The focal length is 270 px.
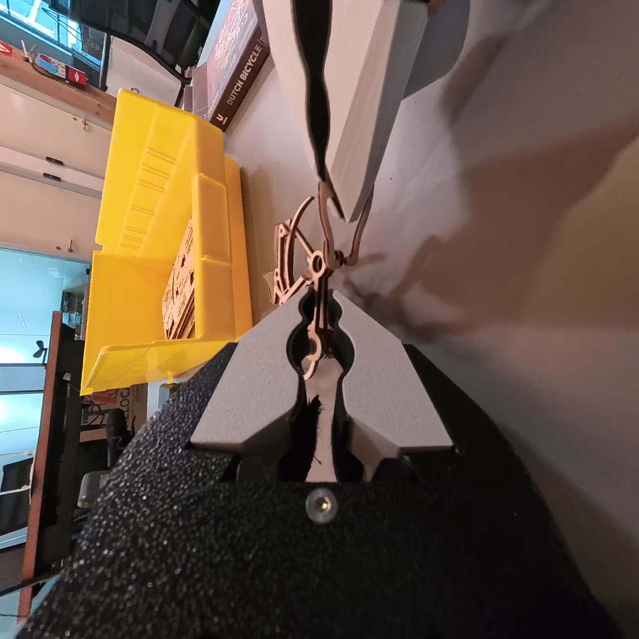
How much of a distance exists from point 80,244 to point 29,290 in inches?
29.41

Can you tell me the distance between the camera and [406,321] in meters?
0.127

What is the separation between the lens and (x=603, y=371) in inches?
3.09

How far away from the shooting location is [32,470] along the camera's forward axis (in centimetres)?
110.4

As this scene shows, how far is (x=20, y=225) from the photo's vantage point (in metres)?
2.965

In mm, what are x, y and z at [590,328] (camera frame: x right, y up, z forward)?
(82, -3, 81)

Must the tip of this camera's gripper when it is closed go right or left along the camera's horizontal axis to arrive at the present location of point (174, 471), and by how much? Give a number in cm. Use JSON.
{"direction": "left", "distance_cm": 3.2}

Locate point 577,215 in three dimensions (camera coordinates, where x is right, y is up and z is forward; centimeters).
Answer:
(8.2, 3.3, 8.6)

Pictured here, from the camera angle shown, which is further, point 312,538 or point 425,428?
point 425,428

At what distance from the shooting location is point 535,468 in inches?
3.48

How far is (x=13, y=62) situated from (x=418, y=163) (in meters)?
3.839

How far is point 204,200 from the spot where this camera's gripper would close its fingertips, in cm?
13.7

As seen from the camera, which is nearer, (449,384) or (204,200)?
(449,384)

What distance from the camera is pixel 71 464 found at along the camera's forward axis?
1.224m

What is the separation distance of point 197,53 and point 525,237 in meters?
2.294

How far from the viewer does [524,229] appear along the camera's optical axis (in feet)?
0.313

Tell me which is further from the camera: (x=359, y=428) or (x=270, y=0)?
(x=270, y=0)

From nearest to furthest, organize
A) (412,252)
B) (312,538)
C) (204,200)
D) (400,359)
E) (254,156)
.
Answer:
(312,538)
(400,359)
(412,252)
(204,200)
(254,156)

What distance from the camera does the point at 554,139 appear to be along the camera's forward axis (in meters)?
0.091

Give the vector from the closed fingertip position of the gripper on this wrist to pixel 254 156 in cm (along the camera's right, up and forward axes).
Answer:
(-6.3, 14.2, 10.7)

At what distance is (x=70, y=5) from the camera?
4.180ft

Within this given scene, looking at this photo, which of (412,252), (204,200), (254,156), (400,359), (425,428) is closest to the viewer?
(425,428)

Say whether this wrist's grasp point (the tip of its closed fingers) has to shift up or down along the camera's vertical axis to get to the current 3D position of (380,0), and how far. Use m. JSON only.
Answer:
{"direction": "up", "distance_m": 0.060}

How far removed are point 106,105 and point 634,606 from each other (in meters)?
3.908

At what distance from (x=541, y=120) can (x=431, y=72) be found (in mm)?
42

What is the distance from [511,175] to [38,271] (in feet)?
14.293

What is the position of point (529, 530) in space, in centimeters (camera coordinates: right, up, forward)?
(3.9, -3.9, 5.0)
